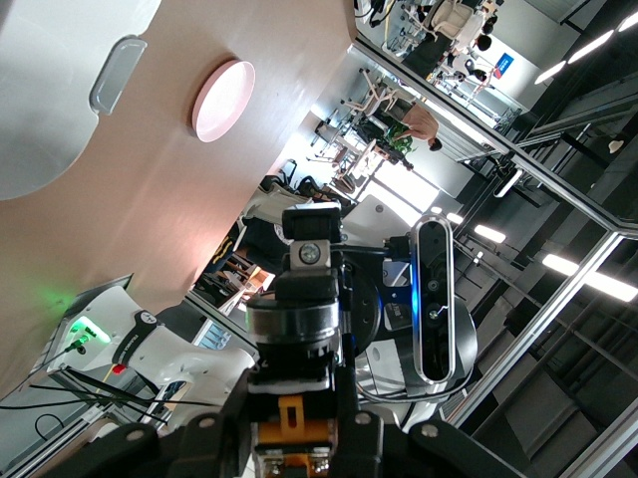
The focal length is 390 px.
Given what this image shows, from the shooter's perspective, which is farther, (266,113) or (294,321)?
(266,113)

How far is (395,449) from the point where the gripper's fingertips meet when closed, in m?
0.064

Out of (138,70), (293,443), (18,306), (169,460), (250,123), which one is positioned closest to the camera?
(169,460)

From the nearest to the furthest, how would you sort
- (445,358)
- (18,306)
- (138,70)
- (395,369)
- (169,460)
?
(169,460) < (445,358) < (395,369) < (138,70) < (18,306)

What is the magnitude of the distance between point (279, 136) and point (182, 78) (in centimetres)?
69.8

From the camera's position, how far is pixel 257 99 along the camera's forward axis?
952 millimetres

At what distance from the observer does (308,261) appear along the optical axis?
0.163 meters

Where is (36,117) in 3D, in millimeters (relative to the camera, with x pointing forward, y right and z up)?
(273, -204, 90)

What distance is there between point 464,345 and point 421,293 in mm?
134

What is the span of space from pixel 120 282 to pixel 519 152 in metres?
1.210

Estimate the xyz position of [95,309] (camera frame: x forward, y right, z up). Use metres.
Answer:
(0.818, -0.484, -0.140)

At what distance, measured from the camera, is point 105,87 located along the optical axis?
12.38 inches

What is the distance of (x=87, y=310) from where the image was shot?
0.811m

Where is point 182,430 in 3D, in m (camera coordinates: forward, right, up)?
(0.122, -0.044, -0.059)

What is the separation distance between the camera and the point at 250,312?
0.146m

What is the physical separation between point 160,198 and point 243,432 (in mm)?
795

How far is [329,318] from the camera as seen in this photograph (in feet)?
0.474

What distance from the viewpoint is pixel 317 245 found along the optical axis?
0.165 m

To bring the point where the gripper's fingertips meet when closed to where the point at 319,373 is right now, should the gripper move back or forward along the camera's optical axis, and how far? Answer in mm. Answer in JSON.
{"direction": "back", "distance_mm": 28}

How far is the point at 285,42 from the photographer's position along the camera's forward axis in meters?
0.887

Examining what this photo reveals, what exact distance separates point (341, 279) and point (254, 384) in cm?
7.7

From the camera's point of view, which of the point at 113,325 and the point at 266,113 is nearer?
the point at 113,325

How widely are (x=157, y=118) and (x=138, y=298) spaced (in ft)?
2.088

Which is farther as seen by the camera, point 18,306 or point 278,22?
point 278,22

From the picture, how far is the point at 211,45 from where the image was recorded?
64.5 centimetres

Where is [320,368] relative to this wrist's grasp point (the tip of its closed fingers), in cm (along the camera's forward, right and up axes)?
(-2.6, 1.0, 1.7)

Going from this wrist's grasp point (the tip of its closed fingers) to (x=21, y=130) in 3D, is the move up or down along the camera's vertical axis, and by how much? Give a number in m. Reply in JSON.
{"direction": "up", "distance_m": 0.141}
